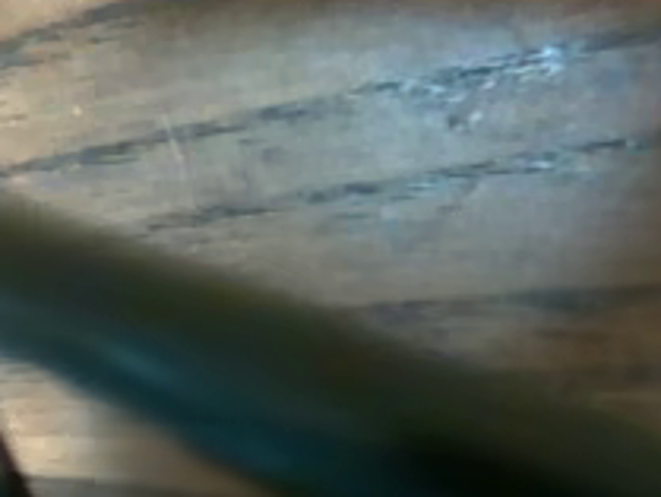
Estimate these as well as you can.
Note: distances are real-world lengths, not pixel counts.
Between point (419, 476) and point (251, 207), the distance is 2.2 cm.
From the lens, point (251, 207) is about 7.2 cm away.
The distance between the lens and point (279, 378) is 7.3 cm.
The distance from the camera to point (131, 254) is 7.5 cm.
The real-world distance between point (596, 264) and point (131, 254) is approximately 3.1 cm.
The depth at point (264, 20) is 6.8 cm.
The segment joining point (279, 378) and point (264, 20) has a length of 2.4 cm.
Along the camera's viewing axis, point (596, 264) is 6.8 cm out.
